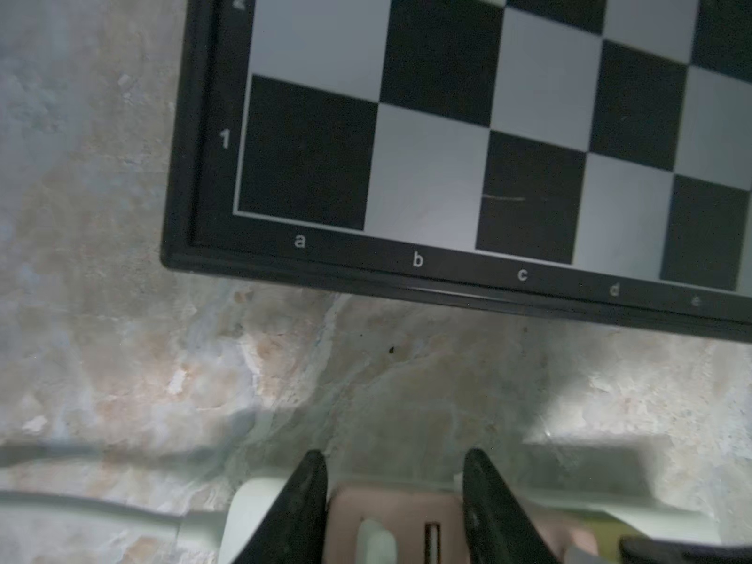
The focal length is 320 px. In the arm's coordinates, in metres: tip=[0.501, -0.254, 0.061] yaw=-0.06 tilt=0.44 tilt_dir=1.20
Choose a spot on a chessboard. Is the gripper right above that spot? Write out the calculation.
Chessboard: pixel (590, 159)
Spot straight below the gripper: (376, 399)
Error right in the picture ≈ 0.071 m
Error up in the picture ≈ 0.090 m
Picture right, in the arm's axes = (cos(yaw), sin(yaw)) = (cos(-0.06), sin(-0.06)) = (0.998, -0.060)
Picture up, in the arm's axes = (-sin(yaw), cos(yaw)) = (0.060, 0.998)
Move = error right * picture right + error up * picture up = 0.071 * (0.998, -0.060) + 0.090 * (0.060, 0.998) = (0.076, 0.086) m
Goal = tip + move = (0.501, -0.254) + (0.076, 0.086) = (0.577, -0.168) m
Distance to move = sqrt(0.076^2 + 0.086^2) = 0.115 m
Lined up (within 0.02 m)? 0.115 >= 0.02, so no
